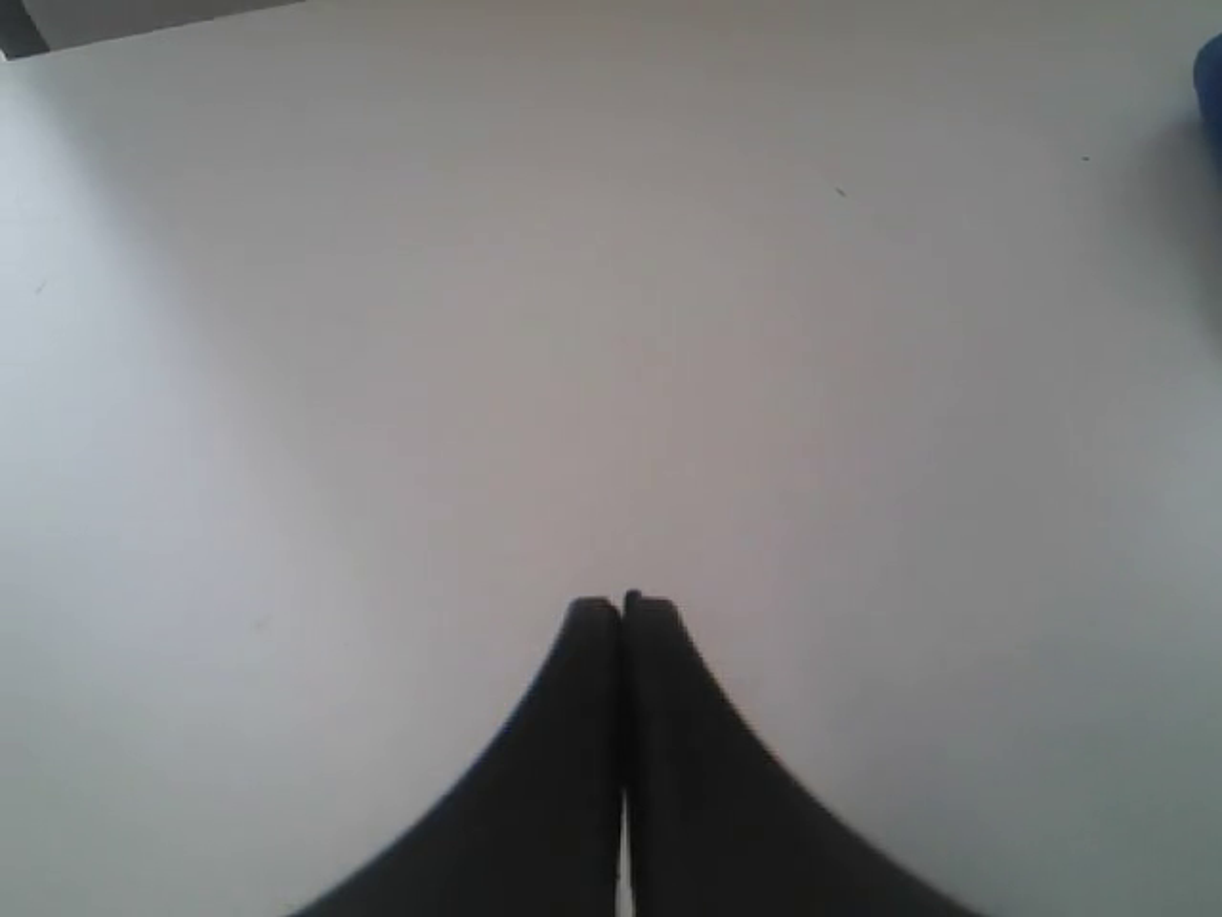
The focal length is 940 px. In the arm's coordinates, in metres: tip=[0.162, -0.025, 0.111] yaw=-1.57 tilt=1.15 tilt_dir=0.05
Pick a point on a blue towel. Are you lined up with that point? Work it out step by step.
Blue towel: pixel (1207, 86)
Where the gripper would land if it went straight down: below the picture
Offset right in the picture ≈ 0.227 m
Offset up in the picture ≈ 0.297 m
Picture right, in the arm's axes = (cos(yaw), sin(yaw)) = (cos(-1.57), sin(-1.57)) = (0.001, -1.000)
Picture up, in the arm's axes = (-sin(yaw), cos(yaw)) = (1.000, 0.001)
Move = offset right × picture right + offset up × picture up = 0.227 × (0.001, -1.000) + 0.297 × (1.000, 0.001) = (0.297, -0.227) m
Goal = tip + move = (0.162, -0.025) + (0.297, -0.227) = (0.459, -0.252) m
Length of the move = √(0.297² + (-0.227)²) = 0.374 m
Lined up (within 0.02 m)? 0.374 ≥ 0.02, so no
